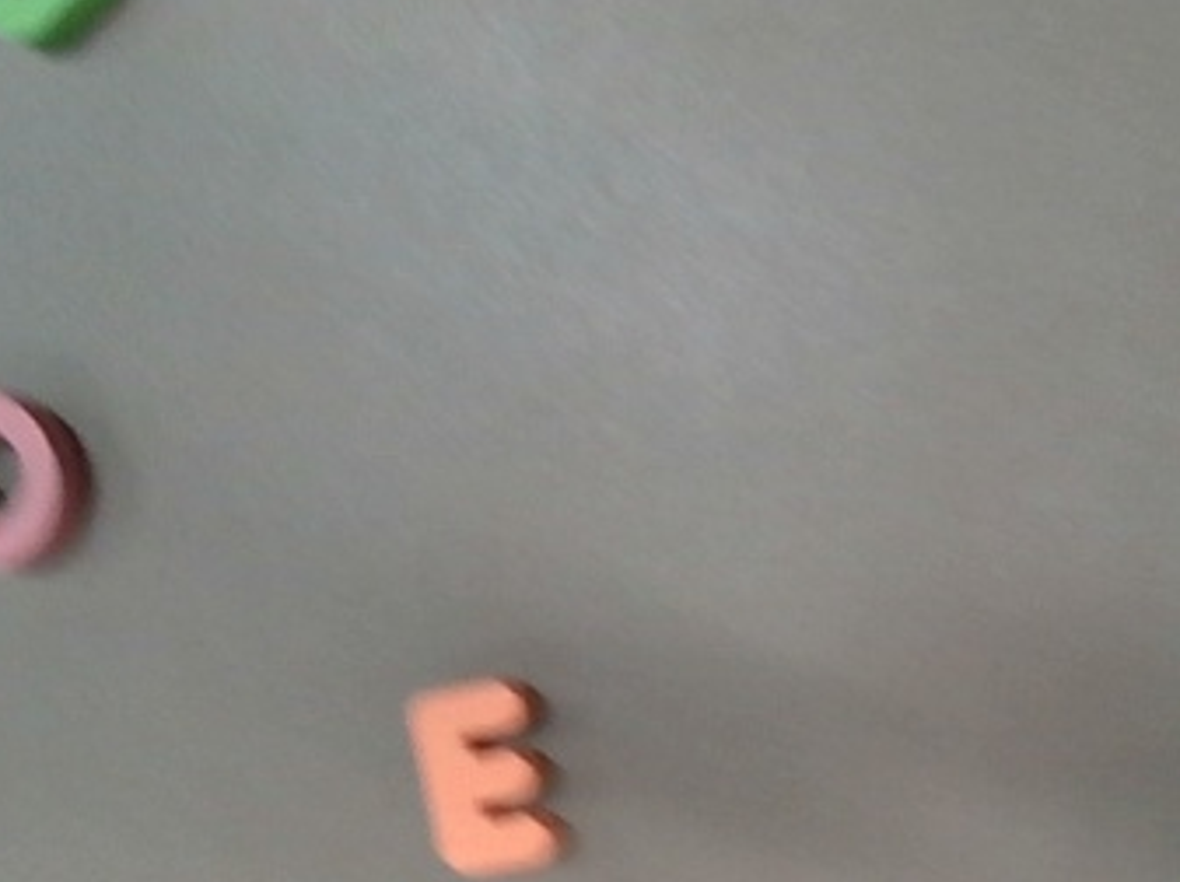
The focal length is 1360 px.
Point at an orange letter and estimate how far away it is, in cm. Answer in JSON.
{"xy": [481, 782], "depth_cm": 23.3}
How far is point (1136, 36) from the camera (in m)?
0.210
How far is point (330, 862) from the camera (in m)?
0.249
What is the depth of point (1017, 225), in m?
0.216
